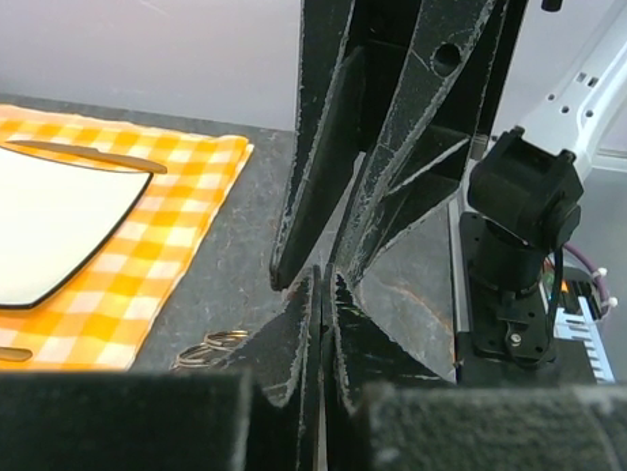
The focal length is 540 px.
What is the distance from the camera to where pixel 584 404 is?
0.108ft

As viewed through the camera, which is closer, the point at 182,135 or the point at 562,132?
the point at 562,132

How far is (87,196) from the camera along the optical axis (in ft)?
1.87

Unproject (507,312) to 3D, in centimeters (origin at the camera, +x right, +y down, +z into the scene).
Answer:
(17.4, 6.8, 47.3)

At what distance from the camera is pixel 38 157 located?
25.39 inches

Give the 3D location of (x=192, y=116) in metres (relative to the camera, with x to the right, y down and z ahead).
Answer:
(-0.180, -0.177, 0.791)

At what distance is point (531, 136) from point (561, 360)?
0.19m

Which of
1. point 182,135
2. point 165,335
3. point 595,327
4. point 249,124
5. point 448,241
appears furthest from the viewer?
point 249,124

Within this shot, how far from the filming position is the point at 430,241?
567 mm

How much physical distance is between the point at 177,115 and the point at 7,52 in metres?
0.26

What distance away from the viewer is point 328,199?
0.18 m

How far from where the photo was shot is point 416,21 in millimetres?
159

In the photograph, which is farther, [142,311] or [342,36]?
[142,311]

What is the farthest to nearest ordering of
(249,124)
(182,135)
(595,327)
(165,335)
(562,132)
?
1. (249,124)
2. (182,135)
3. (595,327)
4. (165,335)
5. (562,132)

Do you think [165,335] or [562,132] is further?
[165,335]

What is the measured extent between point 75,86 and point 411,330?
0.63m

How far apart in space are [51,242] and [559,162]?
457mm

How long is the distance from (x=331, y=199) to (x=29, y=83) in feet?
2.60

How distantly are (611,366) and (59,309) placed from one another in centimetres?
47.2

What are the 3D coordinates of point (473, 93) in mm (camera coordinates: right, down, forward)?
(53, -47, 171)

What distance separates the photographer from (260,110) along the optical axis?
767 millimetres

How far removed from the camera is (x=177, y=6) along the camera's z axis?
696 millimetres

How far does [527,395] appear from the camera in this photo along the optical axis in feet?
0.11
